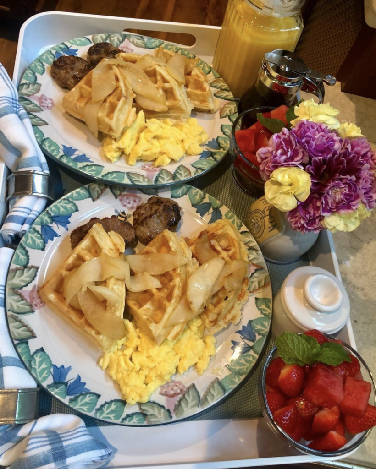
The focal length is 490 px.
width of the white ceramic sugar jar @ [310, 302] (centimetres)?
7.1
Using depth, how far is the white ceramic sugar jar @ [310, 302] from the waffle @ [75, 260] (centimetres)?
23.0
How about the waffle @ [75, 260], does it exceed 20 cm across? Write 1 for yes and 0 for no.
0
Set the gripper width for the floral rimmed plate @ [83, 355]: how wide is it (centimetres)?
25.4
